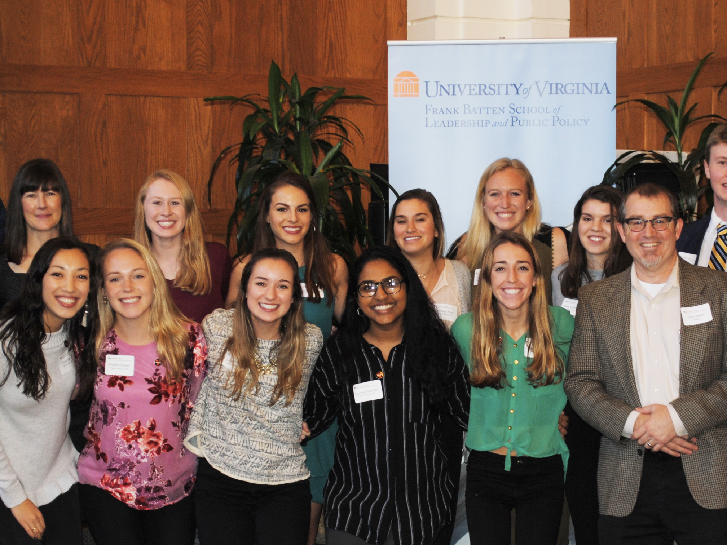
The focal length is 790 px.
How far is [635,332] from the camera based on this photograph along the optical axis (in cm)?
253

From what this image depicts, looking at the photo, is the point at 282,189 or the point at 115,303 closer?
the point at 115,303

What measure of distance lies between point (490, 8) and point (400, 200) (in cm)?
265

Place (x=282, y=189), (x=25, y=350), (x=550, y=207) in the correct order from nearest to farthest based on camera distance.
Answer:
(x=25, y=350), (x=282, y=189), (x=550, y=207)

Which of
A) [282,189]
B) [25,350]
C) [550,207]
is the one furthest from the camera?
[550,207]

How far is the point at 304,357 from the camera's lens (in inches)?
106

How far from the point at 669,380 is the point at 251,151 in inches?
100

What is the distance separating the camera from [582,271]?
3.11 metres

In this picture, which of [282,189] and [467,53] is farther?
[467,53]

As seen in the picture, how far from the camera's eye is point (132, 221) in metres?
4.93

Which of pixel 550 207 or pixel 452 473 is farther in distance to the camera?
pixel 550 207

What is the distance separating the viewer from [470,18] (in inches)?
209

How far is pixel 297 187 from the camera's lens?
3187 millimetres

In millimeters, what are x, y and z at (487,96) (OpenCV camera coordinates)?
(682, -970, 4365)

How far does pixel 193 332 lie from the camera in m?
2.74

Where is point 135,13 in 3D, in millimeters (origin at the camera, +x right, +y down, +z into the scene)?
(-1422, -1616, 4877)

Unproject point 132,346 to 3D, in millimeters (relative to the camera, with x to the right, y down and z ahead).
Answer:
(-783, 252, 2638)

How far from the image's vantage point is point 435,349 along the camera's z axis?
2.65m

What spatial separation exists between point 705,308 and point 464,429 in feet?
2.83

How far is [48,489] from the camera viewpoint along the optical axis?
2.53 m

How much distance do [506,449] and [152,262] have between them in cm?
136

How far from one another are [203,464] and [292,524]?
355 mm

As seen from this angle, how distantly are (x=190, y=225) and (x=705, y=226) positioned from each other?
1996mm
